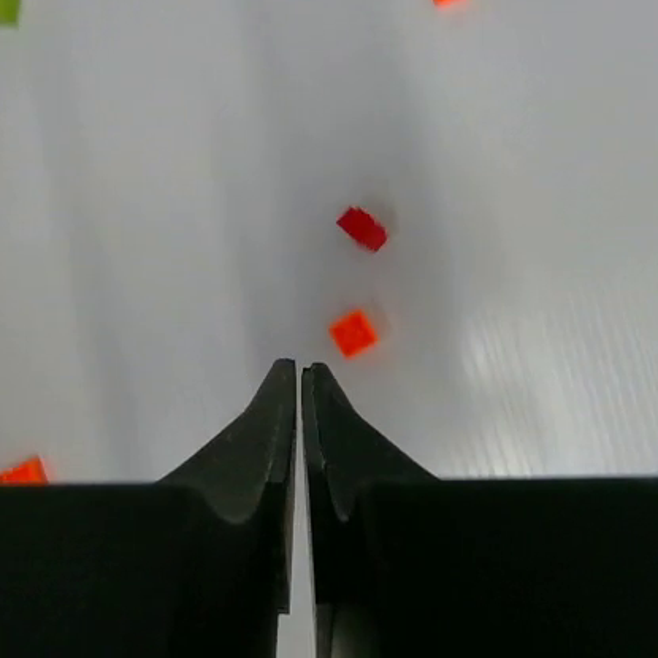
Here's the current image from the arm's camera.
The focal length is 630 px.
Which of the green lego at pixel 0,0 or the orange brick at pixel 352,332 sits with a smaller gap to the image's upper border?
the green lego

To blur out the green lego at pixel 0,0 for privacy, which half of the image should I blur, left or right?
left

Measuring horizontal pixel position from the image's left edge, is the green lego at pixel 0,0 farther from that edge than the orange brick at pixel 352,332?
no

